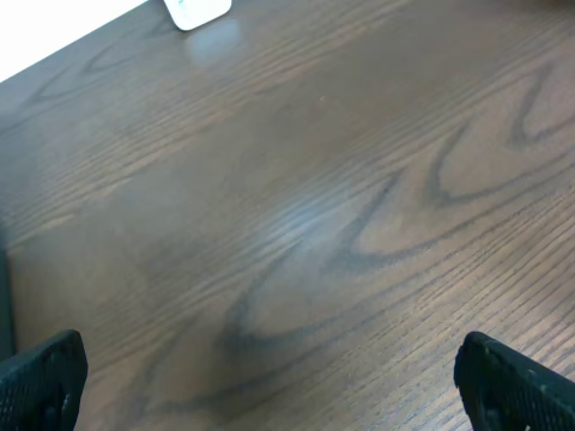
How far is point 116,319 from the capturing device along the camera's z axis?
324 millimetres

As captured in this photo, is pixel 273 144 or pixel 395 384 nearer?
pixel 395 384

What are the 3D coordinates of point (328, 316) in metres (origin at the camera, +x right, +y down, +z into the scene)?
(0.031, 0.077, 0.297)

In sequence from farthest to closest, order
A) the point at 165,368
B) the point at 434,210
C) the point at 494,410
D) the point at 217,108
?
1. the point at 217,108
2. the point at 434,210
3. the point at 165,368
4. the point at 494,410

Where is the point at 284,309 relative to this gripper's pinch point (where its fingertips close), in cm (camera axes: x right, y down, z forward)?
(0.3, 4.0, 21.0)

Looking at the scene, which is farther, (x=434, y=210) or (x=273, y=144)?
(x=273, y=144)

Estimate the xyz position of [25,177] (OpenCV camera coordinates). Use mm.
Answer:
(-309, -45, 440)

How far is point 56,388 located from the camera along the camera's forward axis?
84 millimetres

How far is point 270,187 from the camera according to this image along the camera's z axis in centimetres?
37.1

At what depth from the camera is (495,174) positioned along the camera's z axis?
0.337 metres

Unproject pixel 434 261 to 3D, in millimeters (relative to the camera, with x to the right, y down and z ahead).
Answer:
(113, 36, 306)

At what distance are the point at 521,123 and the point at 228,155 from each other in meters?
0.277

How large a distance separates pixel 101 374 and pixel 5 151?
0.344 meters

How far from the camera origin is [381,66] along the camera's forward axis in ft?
1.422

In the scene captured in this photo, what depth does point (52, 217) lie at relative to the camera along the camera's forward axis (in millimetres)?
400

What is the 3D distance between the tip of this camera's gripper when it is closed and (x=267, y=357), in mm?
206

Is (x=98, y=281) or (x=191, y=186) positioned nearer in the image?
(x=98, y=281)

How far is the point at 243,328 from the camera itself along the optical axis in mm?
302

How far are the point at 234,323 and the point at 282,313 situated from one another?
0.039 meters

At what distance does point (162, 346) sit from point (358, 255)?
174 millimetres

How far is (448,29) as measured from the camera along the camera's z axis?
0.446 metres

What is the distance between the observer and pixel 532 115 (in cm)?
36.3

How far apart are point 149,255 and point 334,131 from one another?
0.218 metres

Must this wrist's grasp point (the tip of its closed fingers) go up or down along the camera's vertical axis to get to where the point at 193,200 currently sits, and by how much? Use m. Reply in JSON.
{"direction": "up", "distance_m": 0.049}

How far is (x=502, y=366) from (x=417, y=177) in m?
0.285

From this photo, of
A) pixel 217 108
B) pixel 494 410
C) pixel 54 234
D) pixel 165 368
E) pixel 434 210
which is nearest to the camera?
pixel 494 410

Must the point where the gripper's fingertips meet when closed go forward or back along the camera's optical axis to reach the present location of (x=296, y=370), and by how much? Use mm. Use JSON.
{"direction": "forward", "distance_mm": 185}
